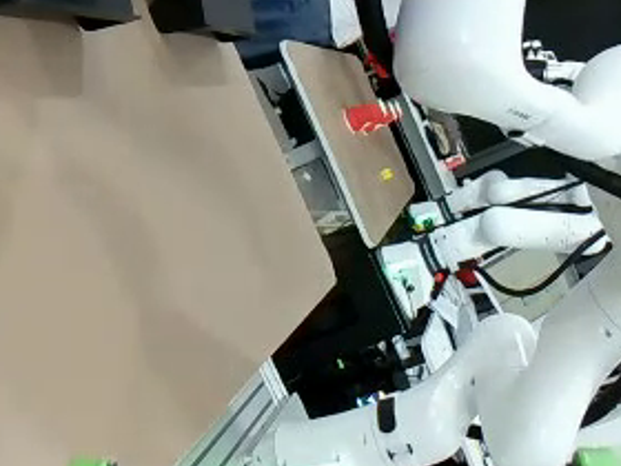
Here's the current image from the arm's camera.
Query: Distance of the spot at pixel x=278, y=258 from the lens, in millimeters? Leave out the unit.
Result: 1035
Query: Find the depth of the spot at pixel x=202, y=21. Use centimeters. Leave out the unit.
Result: 95.0
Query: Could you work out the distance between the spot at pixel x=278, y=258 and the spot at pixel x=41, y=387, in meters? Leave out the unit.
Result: 0.552
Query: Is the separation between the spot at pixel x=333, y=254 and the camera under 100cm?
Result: no
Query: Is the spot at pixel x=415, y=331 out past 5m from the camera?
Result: no
